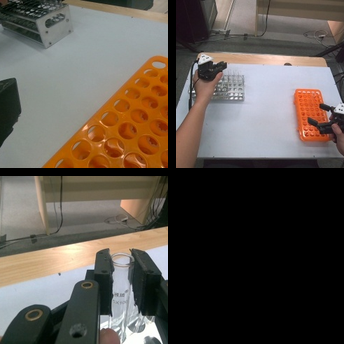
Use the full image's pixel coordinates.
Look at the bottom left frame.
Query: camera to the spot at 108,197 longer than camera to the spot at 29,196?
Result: No.
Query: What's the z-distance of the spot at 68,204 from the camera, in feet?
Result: 7.3 feet.
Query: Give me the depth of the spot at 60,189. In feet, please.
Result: 4.4 feet.
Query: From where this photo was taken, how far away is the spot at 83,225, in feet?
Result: 5.8 feet.
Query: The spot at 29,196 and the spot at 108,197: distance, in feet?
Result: 4.5 feet.
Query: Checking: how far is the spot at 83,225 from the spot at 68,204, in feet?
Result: 2.1 feet.
